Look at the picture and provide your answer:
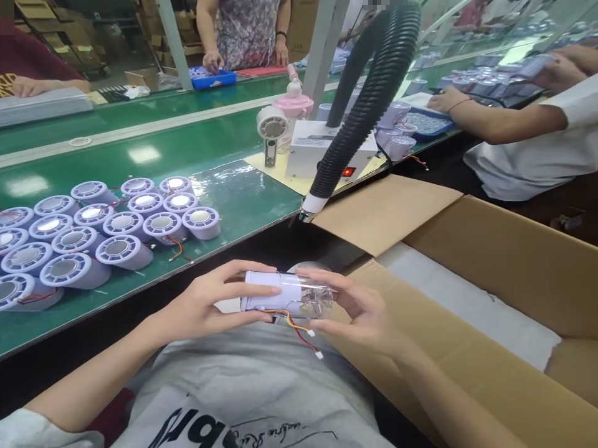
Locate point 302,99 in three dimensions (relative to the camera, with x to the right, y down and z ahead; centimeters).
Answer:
(0.4, -37.0, 45.5)

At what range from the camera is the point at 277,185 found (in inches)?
17.21

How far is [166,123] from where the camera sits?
58.5 cm

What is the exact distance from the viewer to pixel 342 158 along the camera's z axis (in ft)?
0.73

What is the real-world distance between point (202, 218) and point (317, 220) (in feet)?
0.82

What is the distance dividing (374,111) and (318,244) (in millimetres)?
1101

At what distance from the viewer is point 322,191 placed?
0.830 ft

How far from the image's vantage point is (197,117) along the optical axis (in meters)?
0.63

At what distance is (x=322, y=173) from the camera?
238 mm

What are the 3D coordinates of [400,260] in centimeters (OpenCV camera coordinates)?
(31.6, 15.9, 73.6)

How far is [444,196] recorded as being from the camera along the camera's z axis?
55.3 centimetres

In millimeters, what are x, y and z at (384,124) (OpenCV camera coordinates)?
(200, -326, 547)

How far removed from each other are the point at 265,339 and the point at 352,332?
0.855 ft

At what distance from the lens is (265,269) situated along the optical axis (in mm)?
211

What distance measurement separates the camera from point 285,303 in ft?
0.63
